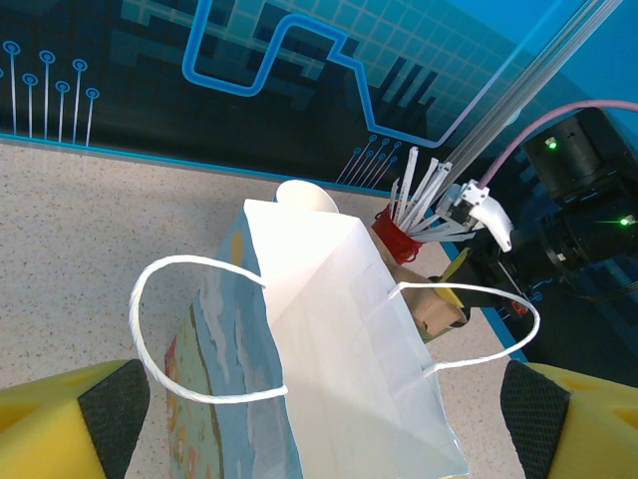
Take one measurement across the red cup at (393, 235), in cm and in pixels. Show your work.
True span ~ 10.2 cm
Edge pixels: (376, 216), (414, 258)
Span in the image = sqrt((414 - 376)**2 + (258 - 216)**2) = 57 px
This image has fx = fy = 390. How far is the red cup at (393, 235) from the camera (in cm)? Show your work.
Depth = focal length * true span / span in the image = 390 * 10.2 / 57 = 69.8 cm
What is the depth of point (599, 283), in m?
0.709
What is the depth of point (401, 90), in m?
0.753
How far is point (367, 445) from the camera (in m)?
0.313
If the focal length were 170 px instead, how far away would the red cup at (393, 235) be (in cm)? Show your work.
Depth = focal length * true span / span in the image = 170 * 10.2 / 57 = 30.4 cm
